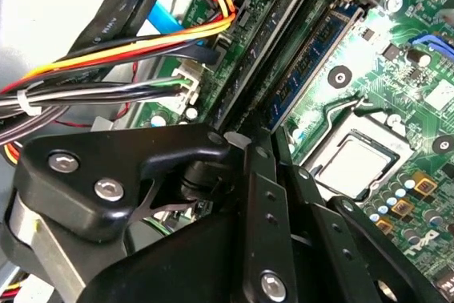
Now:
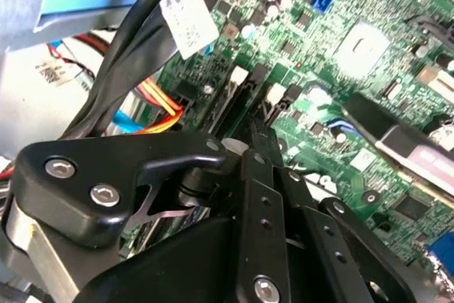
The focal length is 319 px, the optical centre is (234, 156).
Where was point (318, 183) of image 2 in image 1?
[385, 123]
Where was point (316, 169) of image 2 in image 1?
[383, 107]
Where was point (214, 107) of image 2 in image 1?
[270, 19]
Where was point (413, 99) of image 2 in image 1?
out of view
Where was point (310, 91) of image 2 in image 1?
[388, 1]
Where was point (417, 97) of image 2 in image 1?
out of view
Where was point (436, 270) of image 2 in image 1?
out of view
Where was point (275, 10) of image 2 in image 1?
out of view
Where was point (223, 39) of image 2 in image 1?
out of view
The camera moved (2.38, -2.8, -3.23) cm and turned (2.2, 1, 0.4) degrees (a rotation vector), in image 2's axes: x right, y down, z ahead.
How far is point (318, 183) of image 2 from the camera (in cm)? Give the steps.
In image 1: (385, 123)
Lens distortion: small
Corrected for the turn = (385, 123) rotated by (-2.2, -1, -0.4) degrees = (378, 135)
Disparity in x = 378 - 318 = 60 px
Pixels from centre = 378 - 234 = 144 px
Depth = (focal length × move right - pixels from centre × move ahead) / disparity = (319 × 2.38 - 144 × (-3.23)) / 60 = (759.22 - (-465.12)) / 60 = 1224.34 / 60 = 20.4 cm
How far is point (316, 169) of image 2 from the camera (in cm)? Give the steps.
In image 1: (383, 107)
Lens distortion: small
Corrected for the turn = (383, 107) rotated by (-2.2, -1, -0.4) degrees = (375, 119)
Disparity in x = 375 - 316 = 59 px
Pixels from centre = 375 - 234 = 141 px
Depth = (focal length × move right - pixels from centre × move ahead) / disparity = (319 × 2.38 - 141 × (-3.23)) / 59 = (759.22 - (-455.43)) / 59 = 1214.65 / 59 = 20.6 cm
